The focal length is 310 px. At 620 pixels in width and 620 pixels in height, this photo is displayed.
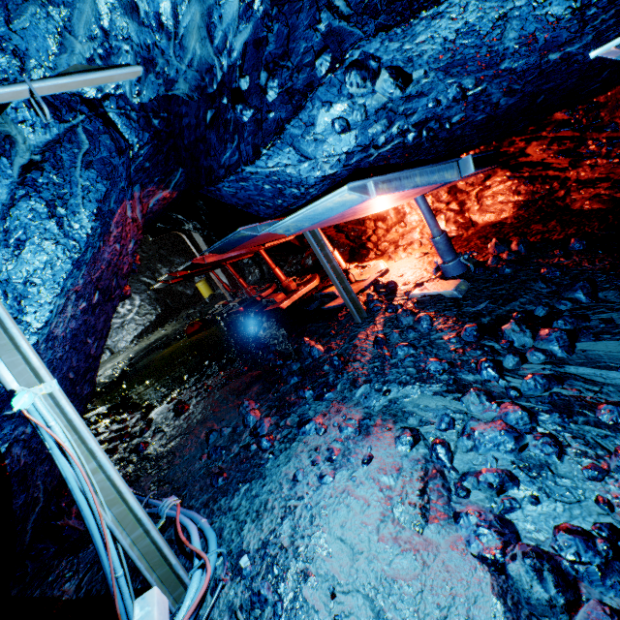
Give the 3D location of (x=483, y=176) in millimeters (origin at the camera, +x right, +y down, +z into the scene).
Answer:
(3352, -2568, 5977)

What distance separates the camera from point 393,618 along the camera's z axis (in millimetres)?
1759

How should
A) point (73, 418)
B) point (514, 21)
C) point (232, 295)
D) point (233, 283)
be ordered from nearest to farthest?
point (514, 21) → point (73, 418) → point (232, 295) → point (233, 283)

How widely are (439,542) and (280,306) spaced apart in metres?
6.71

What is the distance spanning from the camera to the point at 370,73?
183 cm

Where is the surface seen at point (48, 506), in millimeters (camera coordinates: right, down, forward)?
(-2788, 2095, 3311)

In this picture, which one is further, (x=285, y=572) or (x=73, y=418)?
(x=285, y=572)

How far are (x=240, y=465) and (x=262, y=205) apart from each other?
2.96m

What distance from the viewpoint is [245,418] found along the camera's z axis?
13.9 feet

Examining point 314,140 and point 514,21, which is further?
point 314,140

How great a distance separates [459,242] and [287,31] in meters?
5.32

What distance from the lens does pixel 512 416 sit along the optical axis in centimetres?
247

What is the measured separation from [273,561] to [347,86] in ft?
11.0

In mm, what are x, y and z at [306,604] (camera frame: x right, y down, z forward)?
(-22, 1912, 2016)

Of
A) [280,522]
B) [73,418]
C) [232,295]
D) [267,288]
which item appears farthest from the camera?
[232,295]

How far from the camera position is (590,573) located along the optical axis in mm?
1598

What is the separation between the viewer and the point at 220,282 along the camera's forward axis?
42.7ft

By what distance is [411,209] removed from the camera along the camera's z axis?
7.32 metres

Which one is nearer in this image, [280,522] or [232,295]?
[280,522]

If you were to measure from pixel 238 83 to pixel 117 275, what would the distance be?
7.43 feet

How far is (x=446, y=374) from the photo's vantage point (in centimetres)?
331

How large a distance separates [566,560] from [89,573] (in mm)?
4154

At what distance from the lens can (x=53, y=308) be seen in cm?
230
